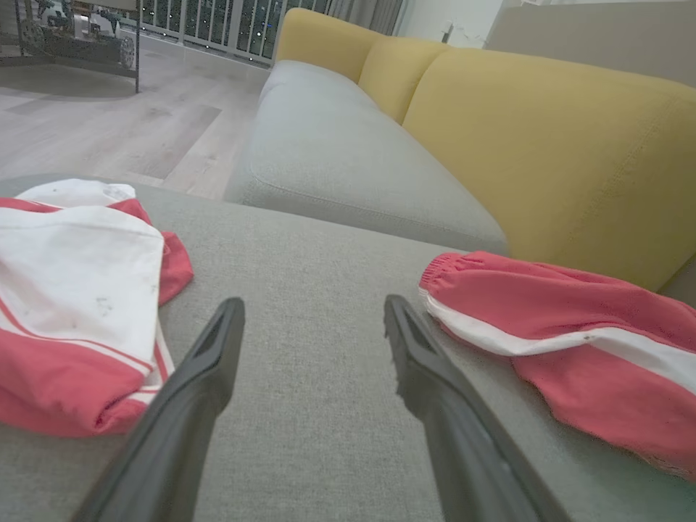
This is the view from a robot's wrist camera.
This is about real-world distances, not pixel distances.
[request] Could you work out the distance between point (219, 92) and point (333, 244)?
[reply] They're about 105.6 inches apart.
[request] Could you work out the distance between the mustard-yellow upholstered backrest at (573, 145) and point (164, 126)?
[reply] They're about 65.1 inches apart.
[request] Could you work out the distance between point (161, 200) and point (71, 393)?
[reply] They're about 11.4 inches apart.
[request] Could you work out the distance between point (470, 56) and point (31, 262)?
[reply] They're about 54.7 inches apart.
[request] Guess how far the mustard-yellow upholstered backrest at (573, 145) is from the lens.
[reply] Close to 27.9 inches.
[request] Order point (31, 262) and point (161, 200) by distance to the camera: which is closest?
[reply] That's point (31, 262).
[request] Give me the range from the camera to point (219, 92).
[reply] Point (219, 92) sits about 101.4 inches away.
[request] Which of point (333, 244) and point (164, 126) is at the front, depth-wise?
[reply] Point (333, 244) is nearer.
